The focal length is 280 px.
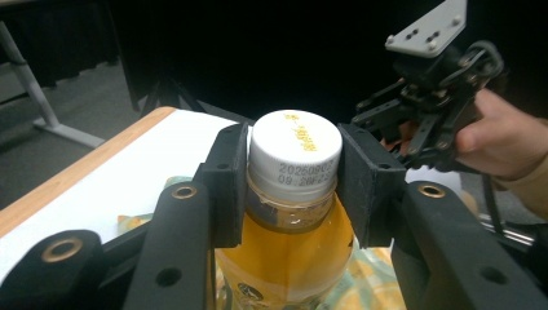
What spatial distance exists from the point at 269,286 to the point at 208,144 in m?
0.395

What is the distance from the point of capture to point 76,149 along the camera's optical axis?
1.447 metres

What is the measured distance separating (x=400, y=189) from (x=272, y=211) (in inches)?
1.63

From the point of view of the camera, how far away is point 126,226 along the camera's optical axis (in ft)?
1.034

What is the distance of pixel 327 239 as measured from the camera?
0.336 ft

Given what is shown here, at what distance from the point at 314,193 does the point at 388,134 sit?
0.216 m

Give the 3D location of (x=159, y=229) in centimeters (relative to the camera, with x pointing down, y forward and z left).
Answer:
(1.6, 6.1, 2.5)

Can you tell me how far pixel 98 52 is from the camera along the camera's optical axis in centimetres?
216.3

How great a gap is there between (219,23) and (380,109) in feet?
3.477

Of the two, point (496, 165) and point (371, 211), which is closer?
point (371, 211)

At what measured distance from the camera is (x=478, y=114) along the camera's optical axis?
242 mm

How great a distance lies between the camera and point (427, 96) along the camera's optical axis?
0.813ft

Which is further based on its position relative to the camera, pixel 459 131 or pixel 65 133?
pixel 65 133

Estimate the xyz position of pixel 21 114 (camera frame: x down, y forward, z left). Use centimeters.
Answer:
(-24.7, 167.4, 152.0)

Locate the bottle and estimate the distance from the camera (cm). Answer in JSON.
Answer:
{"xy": [284, 248], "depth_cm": 9.9}

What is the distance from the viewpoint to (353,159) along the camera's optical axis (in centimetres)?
8.9

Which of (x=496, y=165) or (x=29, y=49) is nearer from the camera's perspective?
(x=496, y=165)

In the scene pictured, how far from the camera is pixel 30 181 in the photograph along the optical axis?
1.266 meters
